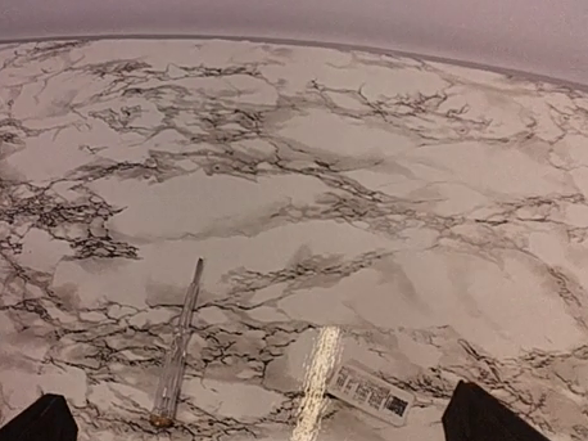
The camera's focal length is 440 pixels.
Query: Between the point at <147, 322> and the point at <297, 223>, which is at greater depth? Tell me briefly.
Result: The point at <297, 223>, I'd say.
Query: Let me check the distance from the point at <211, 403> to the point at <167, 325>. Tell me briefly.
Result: The distance is about 6.7 cm.
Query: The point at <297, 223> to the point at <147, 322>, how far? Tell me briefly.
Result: About 14.2 cm, straight-line.
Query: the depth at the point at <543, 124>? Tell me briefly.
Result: The camera is 42.0 cm from the point at <543, 124>.
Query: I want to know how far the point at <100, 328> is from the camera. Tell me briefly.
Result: I'd say 30.7 cm.
